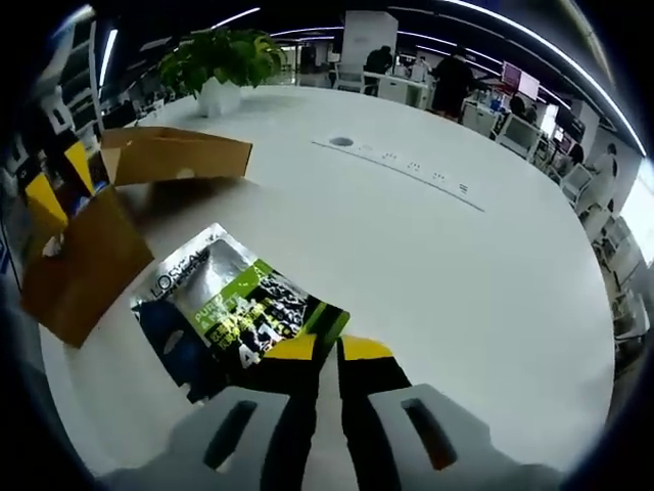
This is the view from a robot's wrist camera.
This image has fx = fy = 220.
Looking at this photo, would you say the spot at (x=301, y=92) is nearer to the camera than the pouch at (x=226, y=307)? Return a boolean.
False
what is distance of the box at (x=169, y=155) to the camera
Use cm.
Around 13 centimetres.
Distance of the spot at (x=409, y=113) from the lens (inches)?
Around 23 inches.
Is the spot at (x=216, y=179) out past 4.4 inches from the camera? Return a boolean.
True
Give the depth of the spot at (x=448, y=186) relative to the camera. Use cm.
Around 27 centimetres.
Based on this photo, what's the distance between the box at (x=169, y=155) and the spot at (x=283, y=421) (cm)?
Around 19 centimetres.
